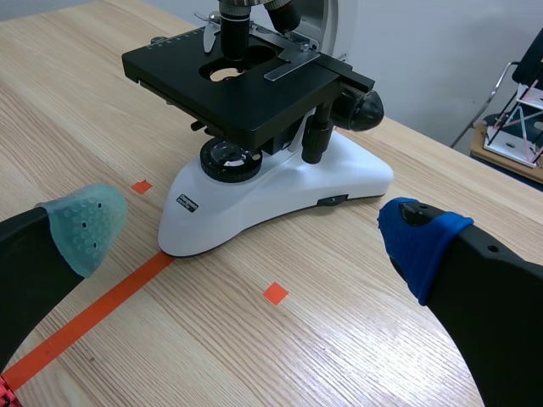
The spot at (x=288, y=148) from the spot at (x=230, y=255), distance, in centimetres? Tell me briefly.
Straight line: 13.7 cm.
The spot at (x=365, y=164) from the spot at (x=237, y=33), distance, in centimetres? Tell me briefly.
Straight line: 23.0 cm.
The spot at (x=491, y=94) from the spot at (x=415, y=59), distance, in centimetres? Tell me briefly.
Straight line: 32.7 cm.
